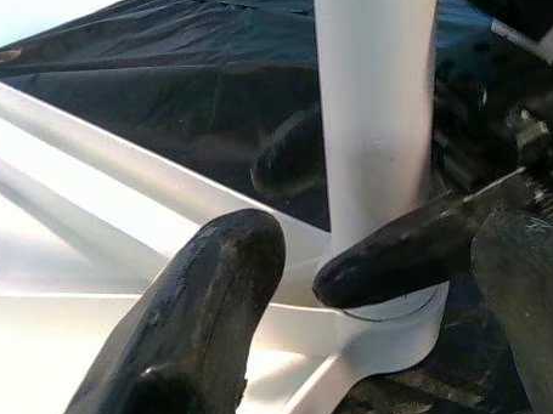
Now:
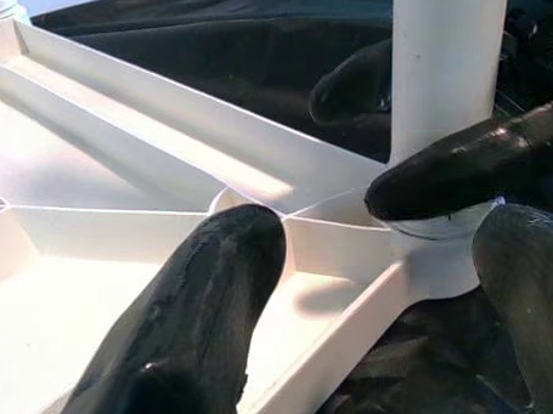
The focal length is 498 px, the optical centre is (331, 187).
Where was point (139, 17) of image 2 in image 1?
[88, 53]
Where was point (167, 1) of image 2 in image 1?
[117, 35]
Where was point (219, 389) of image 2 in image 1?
on the gripper
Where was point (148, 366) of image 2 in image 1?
on the gripper
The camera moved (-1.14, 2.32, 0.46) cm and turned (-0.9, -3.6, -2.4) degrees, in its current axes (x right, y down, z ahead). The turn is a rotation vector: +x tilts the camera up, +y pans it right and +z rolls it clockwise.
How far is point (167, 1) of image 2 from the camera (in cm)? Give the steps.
Match in image 1: (117, 35)
Lens distortion: small
Corrected for the turn = (117, 35) rotated by (0.9, 3.6, 2.4) degrees = (159, 22)
Parallax in y = 22 - 1 = 21 px
Pixels from centre = 22 - 187 = -165 px
Depth = (focal length * move down - pixels from centre * move ahead) / parallax = (498 * 2.32 - (-165) * 0.46) / 21 = (1155.36 - (-75.9)) / 21 = 1231.26 / 21 = 58.6 cm
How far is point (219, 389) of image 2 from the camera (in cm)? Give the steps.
Match in image 1: it moves with the camera, so can't triangulate
Depth by eye ~ 6.8 cm
